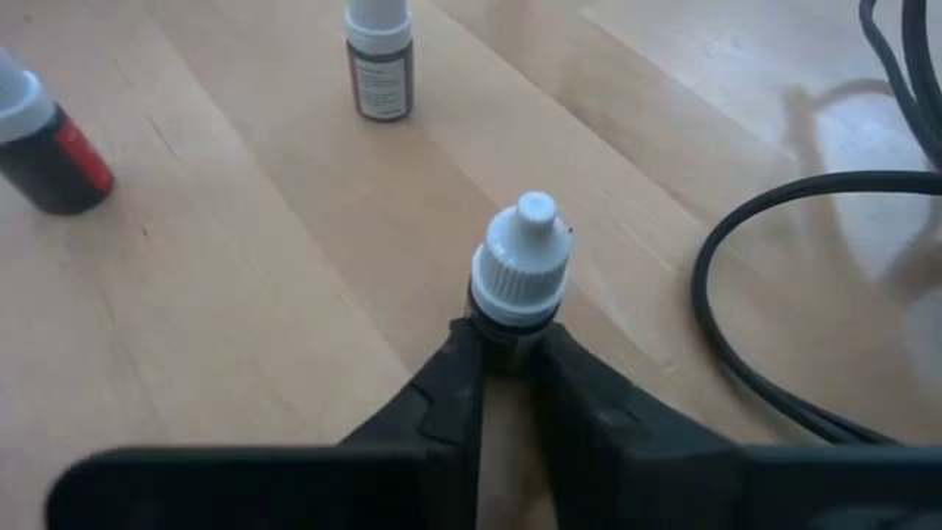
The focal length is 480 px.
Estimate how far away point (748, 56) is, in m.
0.173
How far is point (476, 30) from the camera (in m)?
0.166
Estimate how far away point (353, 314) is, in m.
0.107
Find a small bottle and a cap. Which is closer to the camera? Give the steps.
Small bottle: at (380, 71), depth ~ 12.9 cm
Cap: at (521, 256), depth ~ 7.9 cm
Depths: 7.9 < 12.9
Closer to the camera: cap
